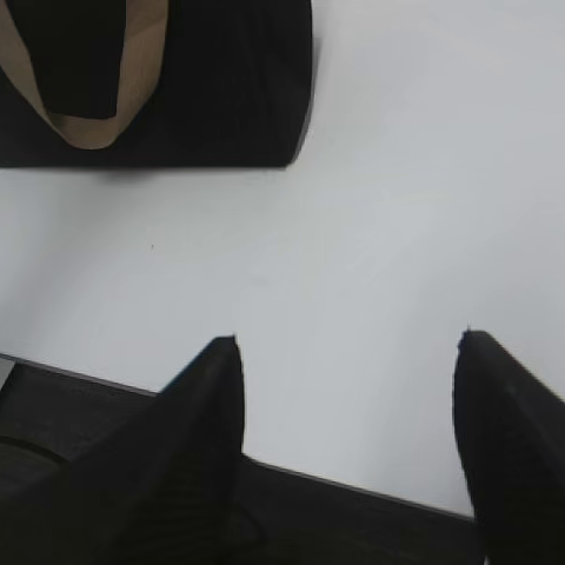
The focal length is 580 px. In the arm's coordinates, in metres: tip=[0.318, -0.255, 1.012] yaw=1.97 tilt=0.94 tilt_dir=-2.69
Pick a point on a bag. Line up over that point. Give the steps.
Bag: pixel (175, 84)
Going straight down, the gripper lands at: (373, 510)
Error right in the image ≈ -0.124 m
Error up in the image ≈ 0.262 m
Image right, in the arm's axes = (cos(yaw), sin(yaw)) = (cos(1.97), sin(1.97)) = (-0.389, 0.921)
Image up, in the arm's axes = (-sin(yaw), cos(yaw)) = (-0.921, -0.389)
Move = error right × image right + error up × image up = -0.124 × (-0.389, 0.921) + 0.262 × (-0.921, -0.389) = (-0.193, -0.216) m
Goal = tip + move = (0.318, -0.255) + (-0.193, -0.216) = (0.125, -0.471) m
Length of the move = √((-0.193)² + (-0.216)²) = 0.290 m
Already lined up (within 0.02 m)? 0.290 ≥ 0.02, so no
